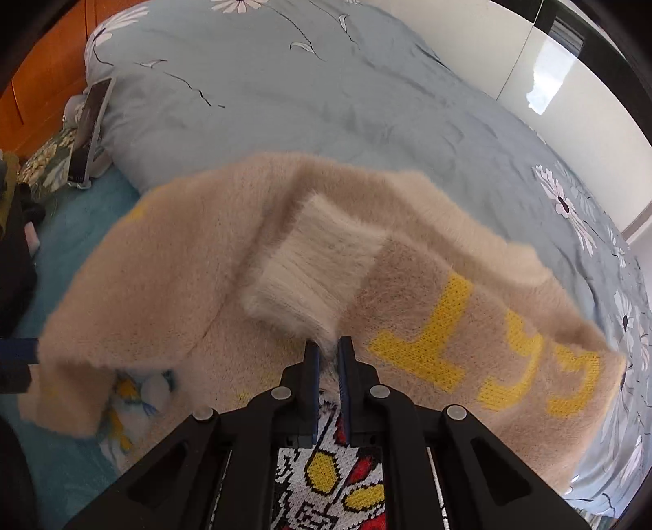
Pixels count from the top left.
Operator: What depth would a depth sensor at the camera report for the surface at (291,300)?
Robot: 12.3 cm or so.
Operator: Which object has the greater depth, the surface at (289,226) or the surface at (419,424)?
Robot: The surface at (289,226).
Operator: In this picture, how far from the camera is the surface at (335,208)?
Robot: Estimated at 13.4 cm.
